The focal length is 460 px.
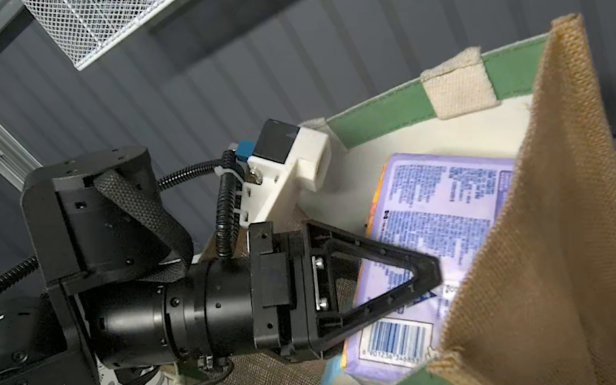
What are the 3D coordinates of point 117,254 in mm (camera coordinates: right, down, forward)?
(-99, 30, 232)

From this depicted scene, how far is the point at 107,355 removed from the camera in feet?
0.813

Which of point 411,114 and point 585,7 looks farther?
point 585,7

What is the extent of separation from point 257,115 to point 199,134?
0.108 metres

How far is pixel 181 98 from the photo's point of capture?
0.658 m

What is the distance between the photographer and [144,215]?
0.763 ft

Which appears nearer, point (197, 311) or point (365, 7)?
point (197, 311)

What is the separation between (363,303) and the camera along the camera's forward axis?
9.95 inches

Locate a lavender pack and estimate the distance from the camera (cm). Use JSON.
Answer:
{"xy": [438, 196], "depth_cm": 26.8}

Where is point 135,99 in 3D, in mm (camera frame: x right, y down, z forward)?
(-254, -125, 682)

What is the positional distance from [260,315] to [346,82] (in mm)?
394

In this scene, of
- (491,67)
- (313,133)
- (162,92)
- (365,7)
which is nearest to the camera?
(491,67)

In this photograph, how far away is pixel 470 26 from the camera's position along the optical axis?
0.483 meters

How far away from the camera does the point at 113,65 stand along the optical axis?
65.7 cm

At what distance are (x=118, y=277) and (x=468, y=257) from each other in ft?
0.617

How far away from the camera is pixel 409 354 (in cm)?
22.9

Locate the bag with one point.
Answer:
(564, 260)

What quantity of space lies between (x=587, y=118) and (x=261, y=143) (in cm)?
18.1

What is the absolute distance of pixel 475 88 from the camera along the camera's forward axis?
10.81 inches
